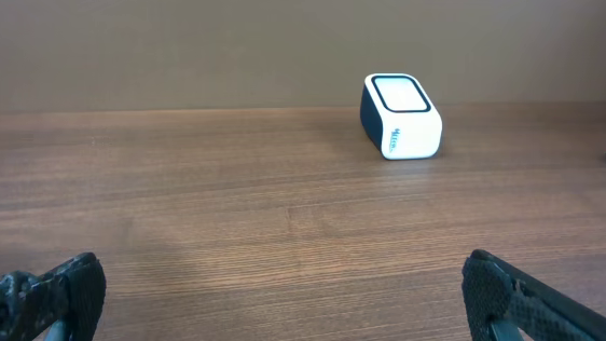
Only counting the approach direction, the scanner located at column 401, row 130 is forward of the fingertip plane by 362 mm.
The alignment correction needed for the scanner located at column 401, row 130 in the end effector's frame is 155 mm right and 113 mm down.
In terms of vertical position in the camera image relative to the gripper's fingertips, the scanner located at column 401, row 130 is further up.
